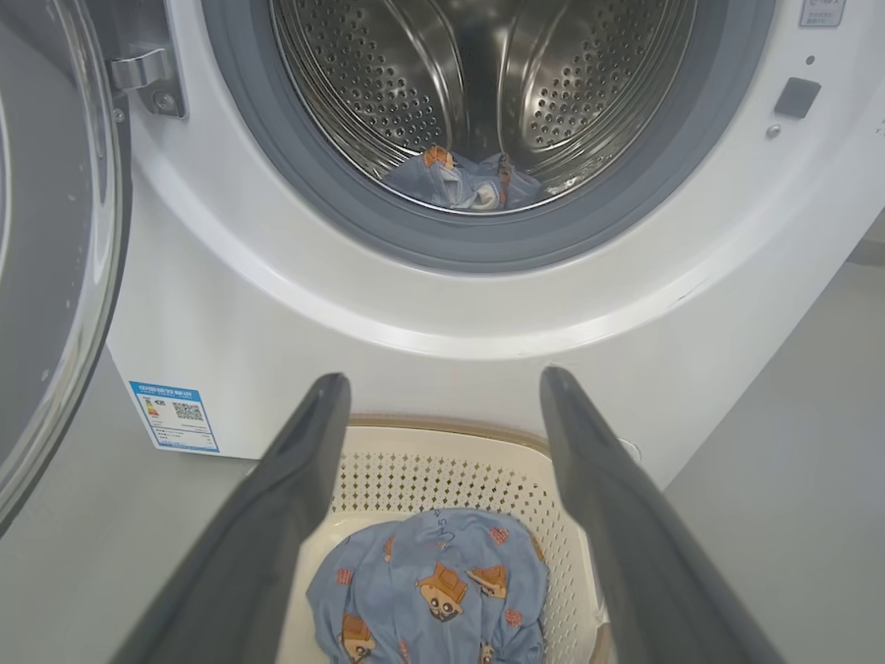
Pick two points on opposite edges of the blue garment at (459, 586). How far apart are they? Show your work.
True size: about 21.0 cm
Edges: (309, 586), (546, 586)
Size in the image = 546 - 309 = 237 px
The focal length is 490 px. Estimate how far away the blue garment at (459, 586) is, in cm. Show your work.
Distance = focal length * true size / size in the image = 490 * 21.0 / 237 = 43.4 cm
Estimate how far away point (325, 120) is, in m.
0.349
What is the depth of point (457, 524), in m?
0.486
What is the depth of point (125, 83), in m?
0.253
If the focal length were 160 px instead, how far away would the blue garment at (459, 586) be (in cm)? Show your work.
Distance = focal length * true size / size in the image = 160 * 21.0 / 237 = 14.2 cm
